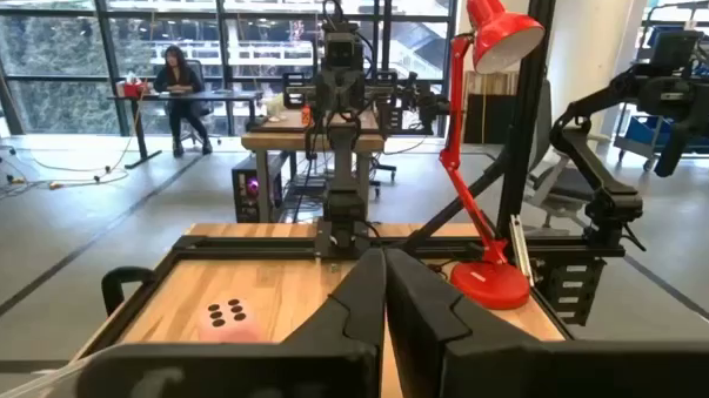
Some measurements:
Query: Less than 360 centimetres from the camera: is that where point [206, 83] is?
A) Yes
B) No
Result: B
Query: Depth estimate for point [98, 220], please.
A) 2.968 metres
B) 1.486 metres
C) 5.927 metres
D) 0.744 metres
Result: A
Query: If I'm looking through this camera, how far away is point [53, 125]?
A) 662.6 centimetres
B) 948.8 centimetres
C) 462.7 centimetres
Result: C
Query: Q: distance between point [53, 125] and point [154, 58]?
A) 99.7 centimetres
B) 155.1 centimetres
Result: B
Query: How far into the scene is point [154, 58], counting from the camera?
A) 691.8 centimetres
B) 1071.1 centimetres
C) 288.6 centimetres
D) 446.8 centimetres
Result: D
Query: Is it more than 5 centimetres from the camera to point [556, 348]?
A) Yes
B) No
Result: B
